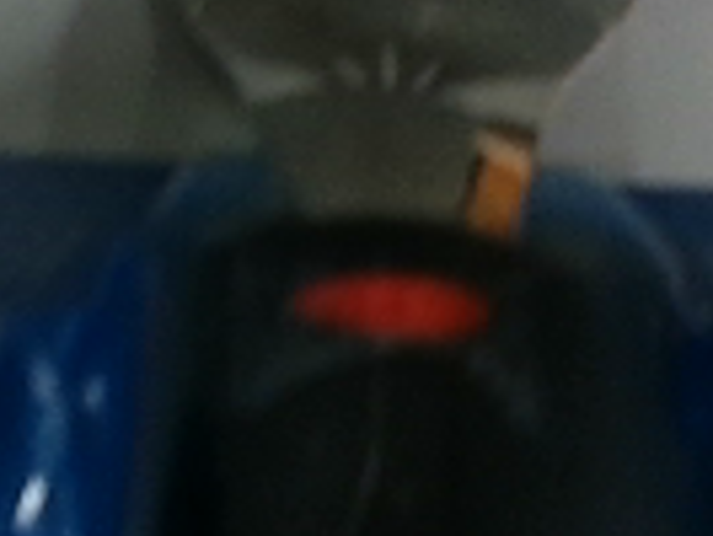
[request] How far is the surface at (377,517) from where the picture was taken (mm)?
[reply] 73
[request] How far is the surface at (576,388) from where the picture was taken (mm)?
[reply] 77
[request] How far is the surface at (501,490) from where the picture was taken (mm)?
[reply] 74
[request] How far is the surface at (699,217) from where the picture was taken (mm)?
[reply] 94
[request] How far is the surface at (672,506) from where the picture was taken (mm)?
[reply] 74
[request] How far is the surface at (469,2) from where the picture was taken (mm)?
[reply] 111
